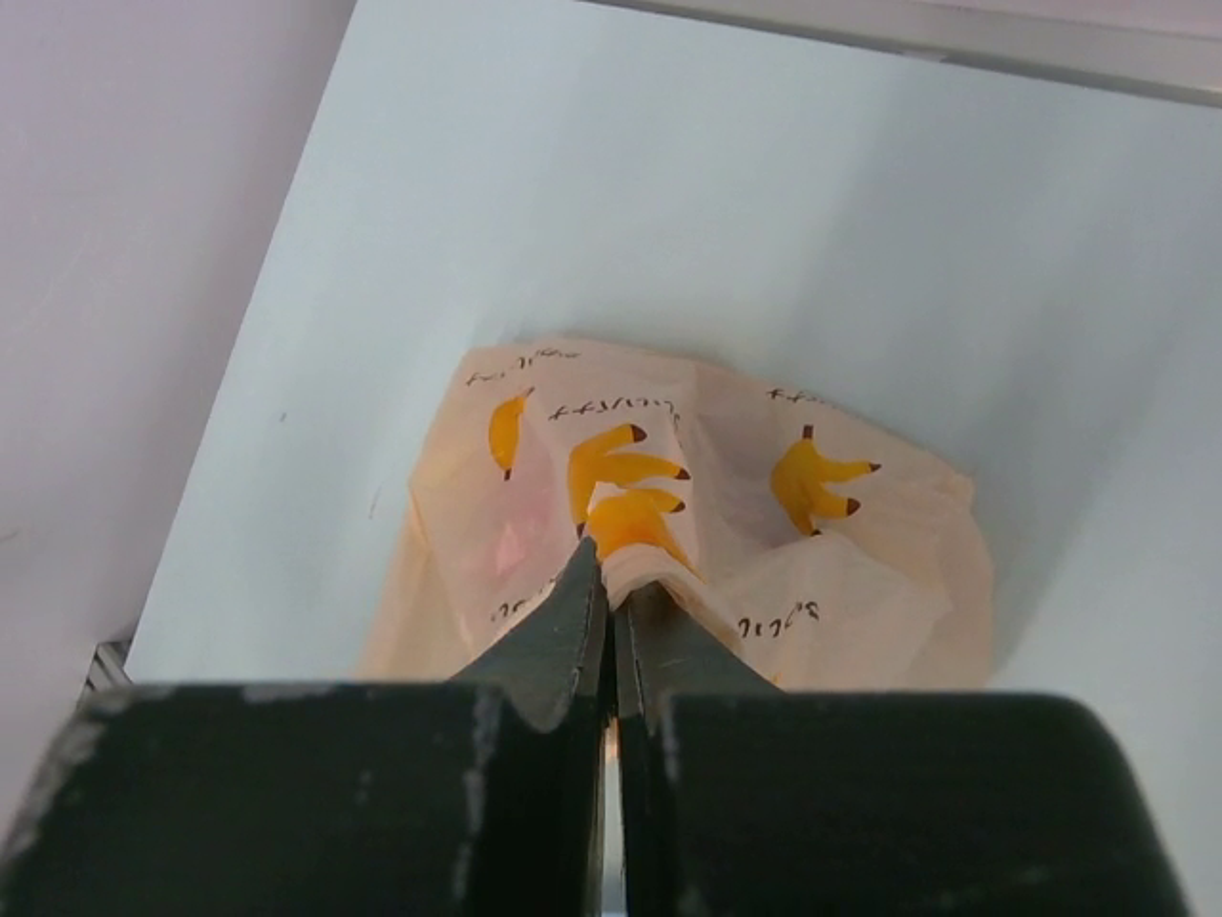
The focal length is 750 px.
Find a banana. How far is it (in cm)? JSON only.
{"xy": [799, 476], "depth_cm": 34.8}
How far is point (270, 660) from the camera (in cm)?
62.3
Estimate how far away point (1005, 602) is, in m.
0.344
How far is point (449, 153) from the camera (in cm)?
55.8
